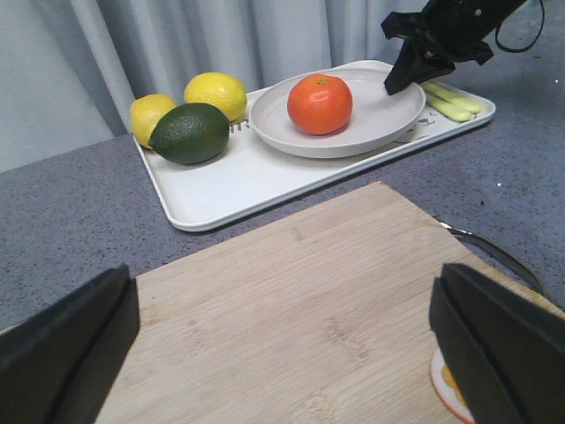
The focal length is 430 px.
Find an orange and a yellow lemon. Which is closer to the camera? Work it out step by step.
Orange: pixel (320, 101), depth ≈ 45.3 cm
Yellow lemon: pixel (218, 88), depth ≈ 52.4 cm
Comparison: 45.3 < 52.4
Answer: orange
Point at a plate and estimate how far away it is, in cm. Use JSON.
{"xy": [381, 117], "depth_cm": 51.8}
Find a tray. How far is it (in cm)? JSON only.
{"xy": [252, 177], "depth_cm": 44.7}
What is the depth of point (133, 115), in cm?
49.9
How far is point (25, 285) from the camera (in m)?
0.358
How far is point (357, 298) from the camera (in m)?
0.280
